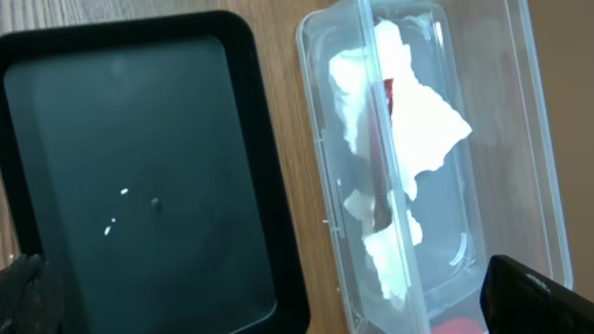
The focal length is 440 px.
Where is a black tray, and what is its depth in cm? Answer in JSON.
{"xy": [124, 101], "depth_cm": 33.9}
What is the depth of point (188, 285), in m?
0.35
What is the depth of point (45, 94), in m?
0.32
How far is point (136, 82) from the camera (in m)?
0.34
